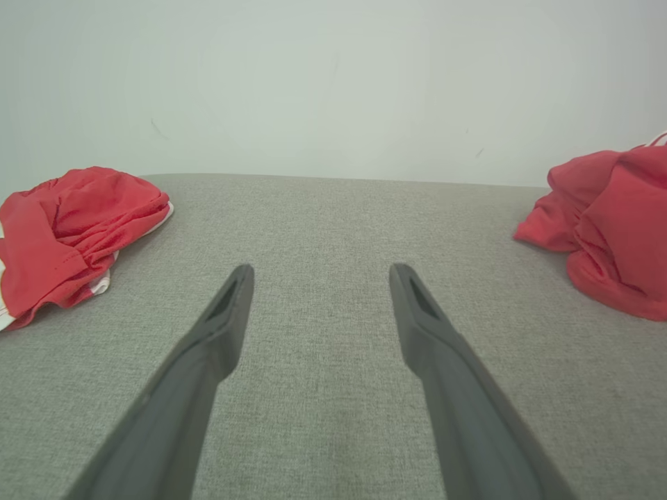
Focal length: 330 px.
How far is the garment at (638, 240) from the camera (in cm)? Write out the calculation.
Actual size ≈ 12.6 cm
Opposite edges: (638, 146), (638, 315)
Apparent size = 315 − 146 = 169 px
Depth = focal length × actual size ÷ apparent size = 330 × 12.6 ÷ 169 = 24.6 cm
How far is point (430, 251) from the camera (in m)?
0.30
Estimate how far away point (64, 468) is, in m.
0.17
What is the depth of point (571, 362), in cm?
21.1
